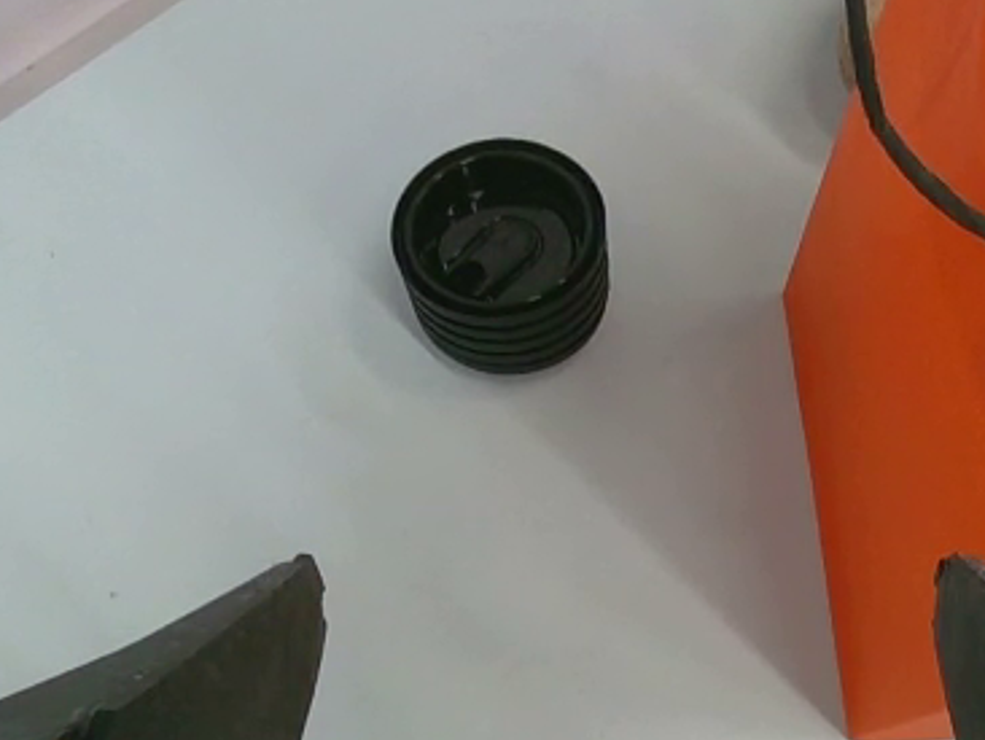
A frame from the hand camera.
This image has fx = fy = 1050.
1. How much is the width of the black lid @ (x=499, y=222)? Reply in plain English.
Best guess: 8.5 cm.
